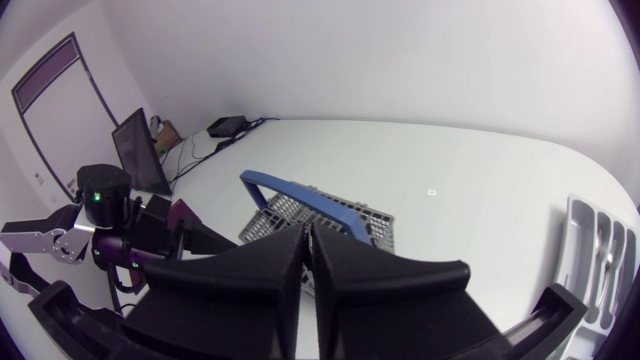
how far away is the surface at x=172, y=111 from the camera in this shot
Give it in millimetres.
Its depth is about 1708 millimetres.
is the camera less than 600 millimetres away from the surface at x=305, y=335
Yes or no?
Yes
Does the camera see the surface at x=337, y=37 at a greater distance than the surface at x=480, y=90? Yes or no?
Yes
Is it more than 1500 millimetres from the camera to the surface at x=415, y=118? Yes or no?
No
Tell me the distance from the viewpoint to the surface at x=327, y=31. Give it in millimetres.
Its depth is about 596 millimetres.
